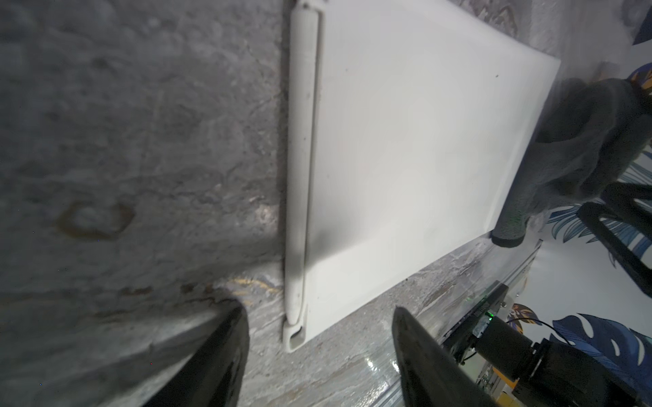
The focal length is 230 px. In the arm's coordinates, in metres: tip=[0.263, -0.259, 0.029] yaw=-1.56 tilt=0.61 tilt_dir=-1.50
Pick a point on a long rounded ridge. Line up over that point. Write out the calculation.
Long rounded ridge: pixel (300, 158)
Where the gripper would land: (299, 292)
Gap right in the image ≈ 0.003 m
Gap up in the image ≈ 0.062 m
Image right, in the arm's axes = (cos(yaw), sin(yaw)) = (cos(-1.56), sin(-1.56)) = (0.011, -1.000)
Image up, in the arm's axes = (-sin(yaw), cos(yaw)) = (1.000, 0.011)
Move = gap right × image right + gap up × image up = 0.003 × (0.011, -1.000) + 0.062 × (1.000, 0.011) = (0.062, -0.002) m
Goal = tip + move = (0.263, -0.259) + (0.062, -0.002) = (0.325, -0.261) m
Length of the move = √(0.062² + (-0.002)²) = 0.062 m
Already lined up (within 0.02 m)? 0.062 ≥ 0.02, so no
